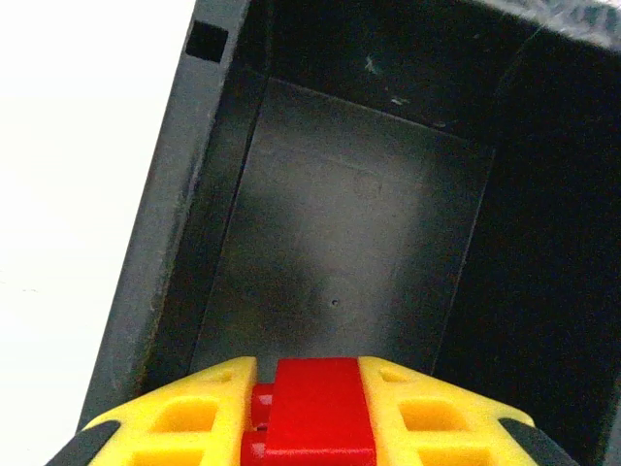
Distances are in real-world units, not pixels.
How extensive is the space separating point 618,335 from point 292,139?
116 mm

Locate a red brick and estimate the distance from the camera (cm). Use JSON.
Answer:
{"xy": [315, 423], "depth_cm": 6.3}

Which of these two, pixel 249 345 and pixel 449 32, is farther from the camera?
pixel 249 345

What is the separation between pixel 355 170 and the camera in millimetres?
152

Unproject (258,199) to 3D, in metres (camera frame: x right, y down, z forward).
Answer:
(-0.018, -0.014, 0.148)

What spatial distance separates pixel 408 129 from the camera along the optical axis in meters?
0.153

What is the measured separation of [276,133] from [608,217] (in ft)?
0.358

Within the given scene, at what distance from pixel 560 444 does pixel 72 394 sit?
0.539 feet

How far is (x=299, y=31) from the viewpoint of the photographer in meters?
0.108

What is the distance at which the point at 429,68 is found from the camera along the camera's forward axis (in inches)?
4.27

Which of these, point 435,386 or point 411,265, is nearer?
point 435,386

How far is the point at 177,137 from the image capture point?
70mm

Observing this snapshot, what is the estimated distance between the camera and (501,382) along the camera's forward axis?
0.394 feet

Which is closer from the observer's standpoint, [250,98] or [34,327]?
[250,98]

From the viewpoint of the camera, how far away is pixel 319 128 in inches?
5.89

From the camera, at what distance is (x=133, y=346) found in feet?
0.235

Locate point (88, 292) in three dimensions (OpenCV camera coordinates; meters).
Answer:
(-0.083, 0.023, 0.146)

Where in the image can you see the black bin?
(194,223)

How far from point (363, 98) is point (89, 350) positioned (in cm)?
14.3
